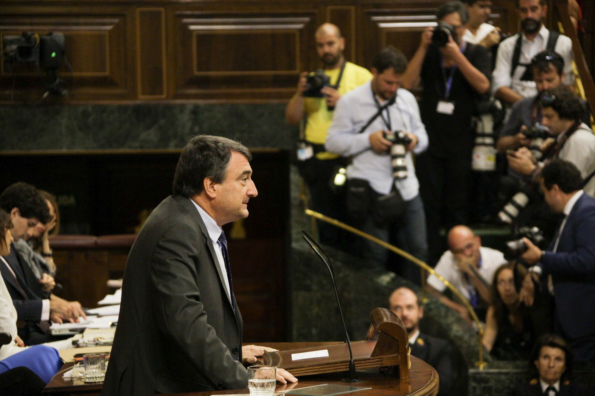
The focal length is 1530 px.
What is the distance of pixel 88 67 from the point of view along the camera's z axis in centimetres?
1295

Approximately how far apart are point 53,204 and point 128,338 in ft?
14.9

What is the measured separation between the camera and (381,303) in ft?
33.5

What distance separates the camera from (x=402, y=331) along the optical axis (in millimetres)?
4289

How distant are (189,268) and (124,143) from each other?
8.85m

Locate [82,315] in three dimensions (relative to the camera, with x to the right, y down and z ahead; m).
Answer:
(-1.10, 0.60, 7.86)

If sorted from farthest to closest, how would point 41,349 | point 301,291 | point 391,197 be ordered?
1. point 301,291
2. point 391,197
3. point 41,349

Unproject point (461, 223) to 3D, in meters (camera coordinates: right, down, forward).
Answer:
(1.13, 0.17, 10.55)

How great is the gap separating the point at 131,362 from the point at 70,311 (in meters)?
3.62

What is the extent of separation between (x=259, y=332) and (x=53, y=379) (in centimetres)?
960

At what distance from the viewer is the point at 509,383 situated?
31.5 ft

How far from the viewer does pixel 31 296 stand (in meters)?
7.52

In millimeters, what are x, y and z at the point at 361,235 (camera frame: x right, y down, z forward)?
(419, 245, 9977)

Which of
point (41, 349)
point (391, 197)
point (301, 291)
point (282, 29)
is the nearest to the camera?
point (41, 349)

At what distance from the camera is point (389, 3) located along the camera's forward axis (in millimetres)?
13234

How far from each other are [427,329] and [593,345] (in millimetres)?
1634

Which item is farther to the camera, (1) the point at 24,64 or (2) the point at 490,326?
(1) the point at 24,64

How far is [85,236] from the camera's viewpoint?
10.4 metres

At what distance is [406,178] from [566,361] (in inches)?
66.2

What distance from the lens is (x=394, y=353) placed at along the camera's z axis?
434 centimetres

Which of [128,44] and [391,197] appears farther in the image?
[128,44]

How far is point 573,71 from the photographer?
425 inches

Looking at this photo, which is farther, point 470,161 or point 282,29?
point 282,29
